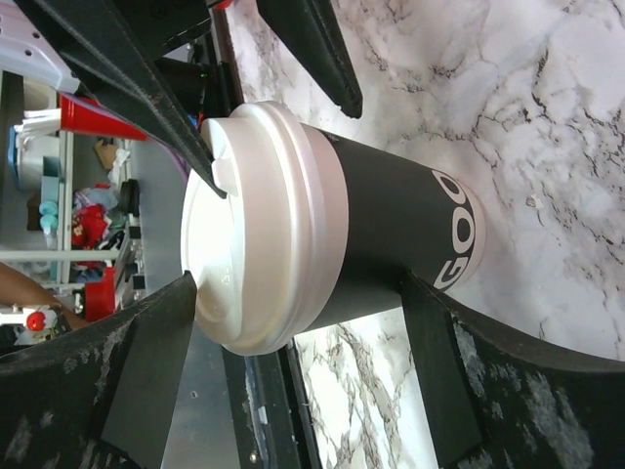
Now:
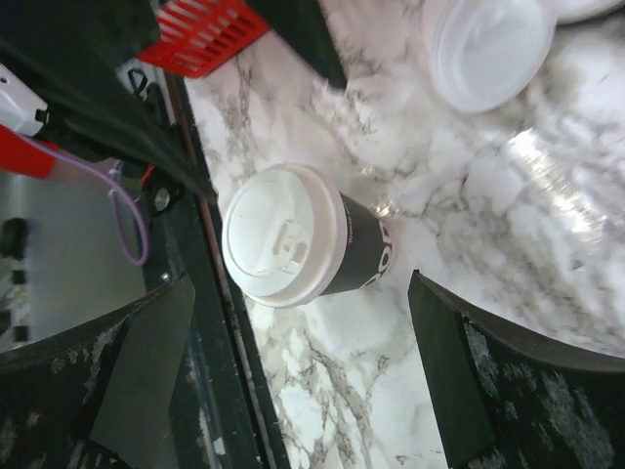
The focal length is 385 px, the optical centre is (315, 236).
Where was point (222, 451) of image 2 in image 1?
[265, 420]
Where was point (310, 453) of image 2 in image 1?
[337, 448]
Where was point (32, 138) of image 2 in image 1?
[74, 95]
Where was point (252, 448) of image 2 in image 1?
[288, 426]
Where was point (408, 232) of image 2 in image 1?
[452, 164]
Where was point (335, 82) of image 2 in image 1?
moved
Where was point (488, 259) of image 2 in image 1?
[580, 201]
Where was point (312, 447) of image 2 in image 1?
[338, 441]
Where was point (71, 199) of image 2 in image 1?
[159, 158]
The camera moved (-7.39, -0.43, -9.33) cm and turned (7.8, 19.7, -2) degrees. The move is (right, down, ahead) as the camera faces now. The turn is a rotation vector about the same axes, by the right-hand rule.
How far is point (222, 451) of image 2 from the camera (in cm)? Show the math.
Match in image 1: (265, 420)
Lens distortion: small
Corrected for the turn = (265, 420) rotated by (-7.8, -19.7, 2) degrees = (97, 513)
Parallax in x = 97 − 222 = -125 px
Pixels from centre = 97 − 315 = -218 px
Depth = (focal length × move right − pixels from centre × move ahead) / parallax = (385 × (-7.39) − (-218) × (-9.33)) / (-125) = (-2845.15 − 2033.94) / (-125) = -4879.09 / (-125) = 39.0 cm
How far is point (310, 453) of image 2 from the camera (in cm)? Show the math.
Match in image 1: (337, 448)
Lens distortion: small
Corrected for the turn = (337, 448) rotated by (-7.8, -19.7, 2) degrees = (187, 533)
Parallax in x = 187 − 310 = -123 px
Pixels from centre = 187 − 315 = -128 px
Depth = (focal length × move right − pixels from centre × move ahead) / parallax = (385 × (-7.39) − (-128) × (-9.33)) / (-123) = (-2845.15 − 1194.24) / (-123) = -4039.39 / (-123) = 32.8 cm
